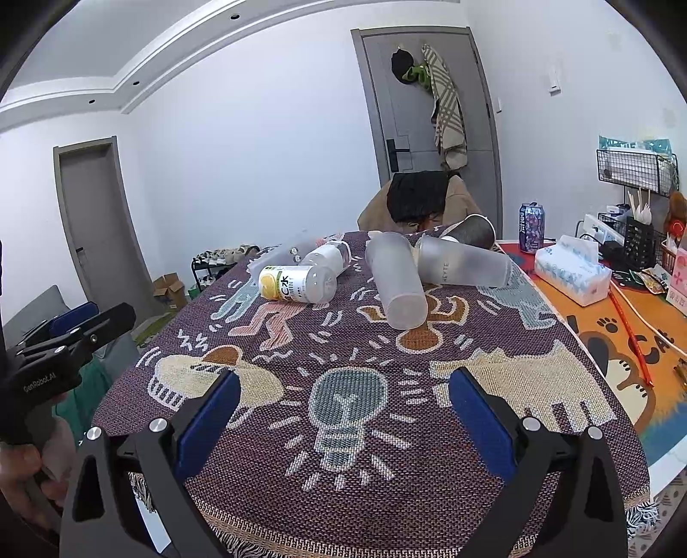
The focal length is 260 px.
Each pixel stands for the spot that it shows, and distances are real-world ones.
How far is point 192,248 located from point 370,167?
1783 millimetres

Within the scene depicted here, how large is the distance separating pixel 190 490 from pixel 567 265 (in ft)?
1.903

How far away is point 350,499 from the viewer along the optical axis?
0.153m

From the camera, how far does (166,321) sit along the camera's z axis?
2.290 m

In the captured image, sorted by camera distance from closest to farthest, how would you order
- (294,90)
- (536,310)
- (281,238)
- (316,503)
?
(316,503), (536,310), (294,90), (281,238)

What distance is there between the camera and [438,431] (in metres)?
0.195

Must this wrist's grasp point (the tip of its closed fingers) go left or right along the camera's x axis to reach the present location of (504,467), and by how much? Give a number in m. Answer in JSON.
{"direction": "right", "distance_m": 0.049}

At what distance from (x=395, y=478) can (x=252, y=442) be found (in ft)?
0.446

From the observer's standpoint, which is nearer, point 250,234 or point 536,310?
point 536,310

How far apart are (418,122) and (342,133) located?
1.753ft

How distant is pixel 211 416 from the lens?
0.079 m

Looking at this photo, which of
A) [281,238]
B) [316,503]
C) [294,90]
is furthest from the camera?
[281,238]

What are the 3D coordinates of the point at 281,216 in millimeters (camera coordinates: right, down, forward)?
(-482, -606, 1960)

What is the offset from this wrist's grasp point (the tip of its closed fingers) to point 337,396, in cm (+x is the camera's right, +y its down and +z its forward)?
(-0.7, 6.8, 12.6)

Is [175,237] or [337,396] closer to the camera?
[337,396]

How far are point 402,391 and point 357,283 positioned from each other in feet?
0.897

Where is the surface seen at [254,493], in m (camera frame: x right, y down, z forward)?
(-0.073, 0.164, 0.162)

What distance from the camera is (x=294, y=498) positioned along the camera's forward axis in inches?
6.21

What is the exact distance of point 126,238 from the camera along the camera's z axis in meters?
1.970

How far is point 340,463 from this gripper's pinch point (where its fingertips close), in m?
0.118

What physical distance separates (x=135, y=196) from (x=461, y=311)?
3097mm

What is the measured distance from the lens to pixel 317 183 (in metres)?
1.798

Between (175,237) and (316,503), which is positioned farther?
(175,237)

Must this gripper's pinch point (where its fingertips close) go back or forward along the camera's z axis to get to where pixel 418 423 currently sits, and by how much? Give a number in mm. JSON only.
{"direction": "forward", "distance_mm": 78}

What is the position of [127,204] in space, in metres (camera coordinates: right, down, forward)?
(-2.223, -0.927, 1.914)

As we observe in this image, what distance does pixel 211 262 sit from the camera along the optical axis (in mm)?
1978

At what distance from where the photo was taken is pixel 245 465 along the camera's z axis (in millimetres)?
188
